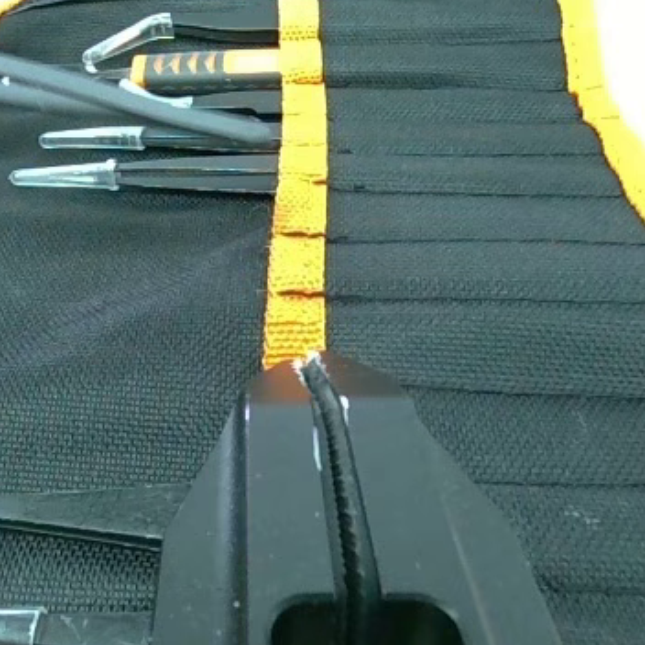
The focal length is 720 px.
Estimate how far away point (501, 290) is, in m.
0.12
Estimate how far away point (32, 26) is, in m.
0.20
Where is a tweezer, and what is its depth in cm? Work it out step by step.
Pixel: (251, 24)
Opposite edges: (88, 49), (278, 18)
Size in pixels = √((278 - 88)² + (49 - 18)²) = 193 px
Actual size ≈ 4.9 cm
Depth = focal length · actual size / size in pixels = 720 · 4.9 / 193 = 18.3 cm
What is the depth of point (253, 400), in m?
0.08
